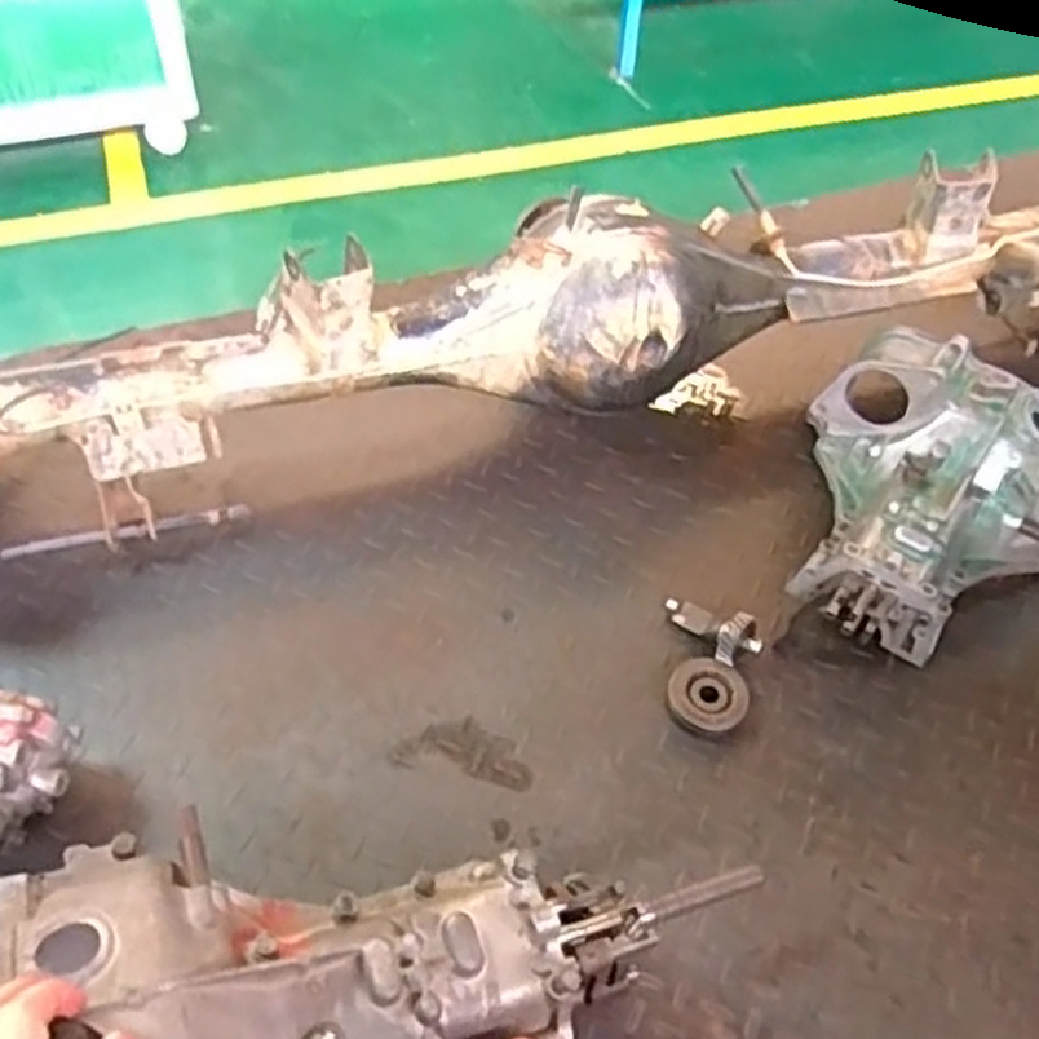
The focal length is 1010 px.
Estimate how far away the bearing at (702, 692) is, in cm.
91.7
